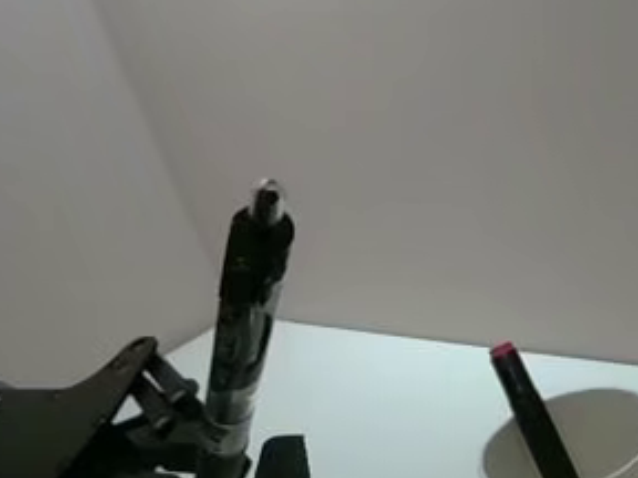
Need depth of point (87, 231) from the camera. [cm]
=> Approx. 106.3 centimetres.
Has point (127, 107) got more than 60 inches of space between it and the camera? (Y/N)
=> N.
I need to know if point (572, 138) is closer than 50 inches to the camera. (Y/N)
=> Y.
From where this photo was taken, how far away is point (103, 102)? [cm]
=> Approx. 106.6 centimetres.
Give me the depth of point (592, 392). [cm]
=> Approx. 44.9 centimetres.
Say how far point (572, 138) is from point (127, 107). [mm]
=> Approx. 606 millimetres.
